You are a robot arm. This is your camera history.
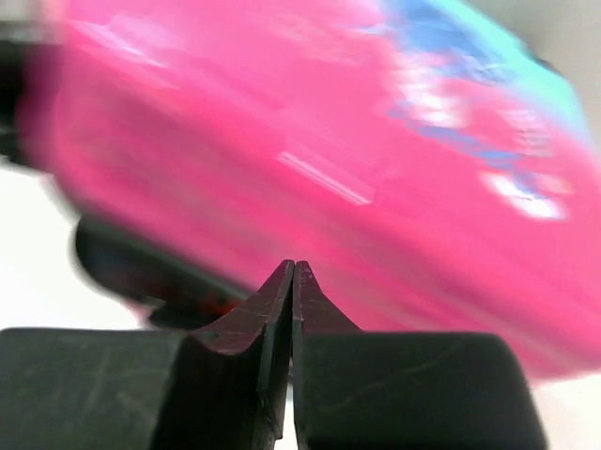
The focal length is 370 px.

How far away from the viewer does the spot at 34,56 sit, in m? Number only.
0.229
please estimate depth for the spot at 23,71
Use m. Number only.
0.219
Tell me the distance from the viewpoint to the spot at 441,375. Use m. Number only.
0.031
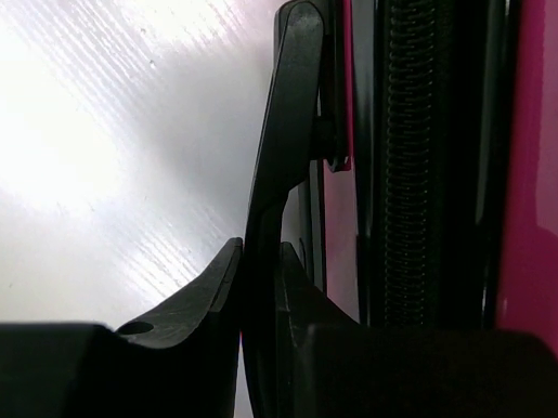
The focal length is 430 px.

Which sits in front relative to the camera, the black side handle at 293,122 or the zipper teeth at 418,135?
zipper teeth
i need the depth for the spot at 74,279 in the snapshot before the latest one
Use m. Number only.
0.424
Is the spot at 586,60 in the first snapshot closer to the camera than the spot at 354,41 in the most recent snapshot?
No
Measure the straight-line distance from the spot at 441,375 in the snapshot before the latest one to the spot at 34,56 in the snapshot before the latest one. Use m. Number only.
0.294
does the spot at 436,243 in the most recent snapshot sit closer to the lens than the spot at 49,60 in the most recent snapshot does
Yes
